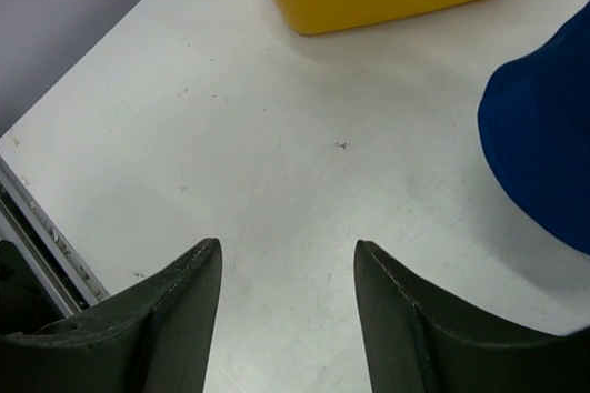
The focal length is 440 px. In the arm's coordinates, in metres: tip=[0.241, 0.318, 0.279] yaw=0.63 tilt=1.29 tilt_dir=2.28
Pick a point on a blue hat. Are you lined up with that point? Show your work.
Blue hat: pixel (579, 144)
Where the gripper would land if lowered vertically: (367, 324)
Gap right in the picture ≈ 0.150 m
Gap up in the picture ≈ 0.086 m
Picture right, in the arm's axes = (cos(yaw), sin(yaw)) = (cos(0.63), sin(0.63)) = (0.808, 0.589)
Picture up, in the arm's axes = (-sin(yaw), cos(yaw)) = (-0.589, 0.808)
Move = gap right * picture right + gap up * picture up = 0.150 * (0.808, 0.589) + 0.086 * (-0.589, 0.808) = (0.071, 0.158) m
Target = tip + move = (0.241, 0.318) + (0.071, 0.158) = (0.312, 0.476) m
Length of the move = sqrt(0.071^2 + 0.158^2) = 0.173 m
Lined up (within 0.02 m)? 0.173 >= 0.02, so no
